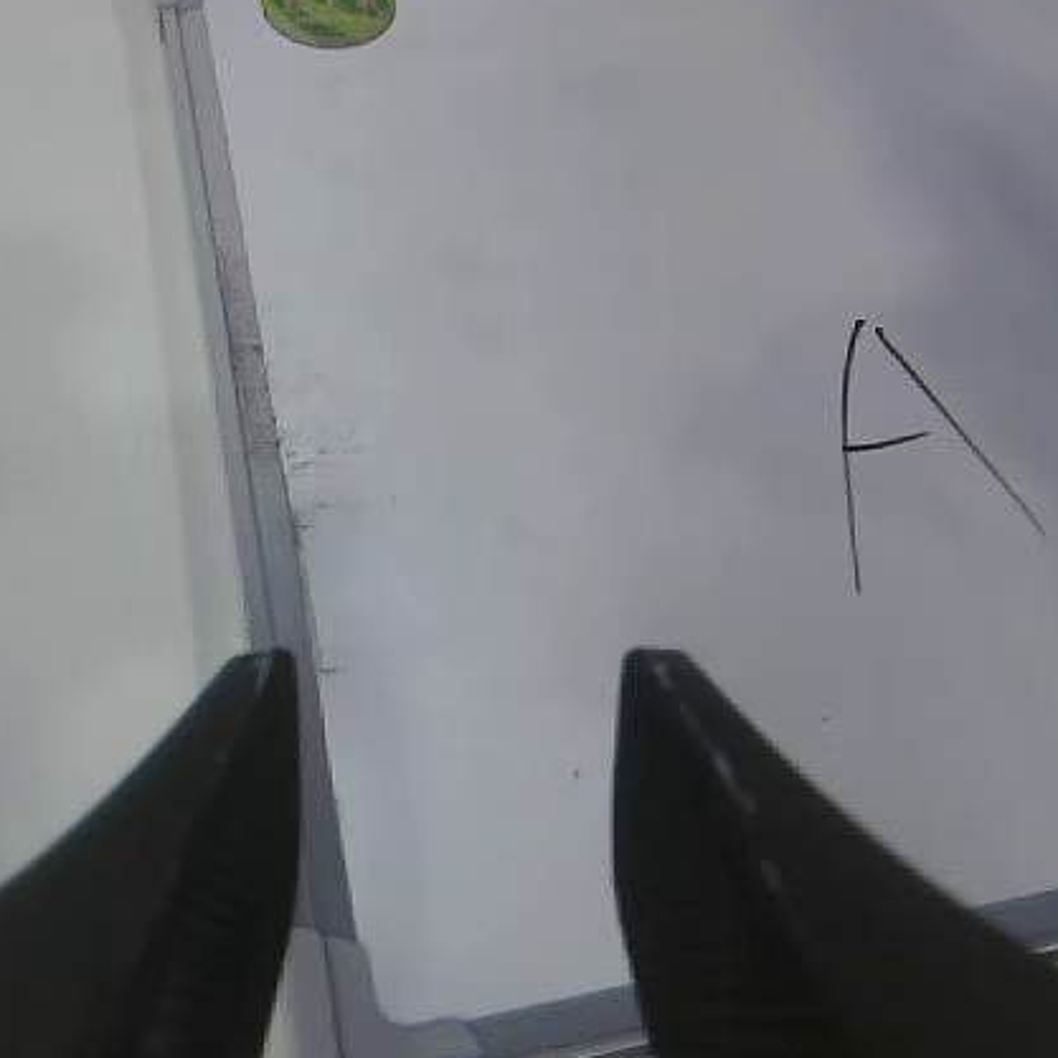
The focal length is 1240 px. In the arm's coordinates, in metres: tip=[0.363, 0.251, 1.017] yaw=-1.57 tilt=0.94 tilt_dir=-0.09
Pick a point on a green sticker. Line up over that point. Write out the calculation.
Green sticker: pixel (326, 3)
Spot straight below the gripper: (334, 1038)
Gap right in the picture ≈ -0.022 m
Gap up in the picture ≈ 0.381 m
Picture right, in the arm's axes = (cos(yaw), sin(yaw)) = (cos(-1.57), sin(-1.57)) = (0.001, -1.000)
Picture up, in the arm's axes = (-sin(yaw), cos(yaw)) = (1.000, 0.001)
Move = gap right × picture right + gap up × picture up = -0.022 × (0.001, -1.000) + 0.381 × (1.000, 0.001) = (0.381, 0.022) m
Target = tip + move = (0.363, 0.251) + (0.381, 0.022) = (0.744, 0.273) m
Distance to move = √(0.381² + 0.022²) = 0.382 m
Lined up to begin with (within 0.02 m)? 0.382 ≥ 0.02, so no
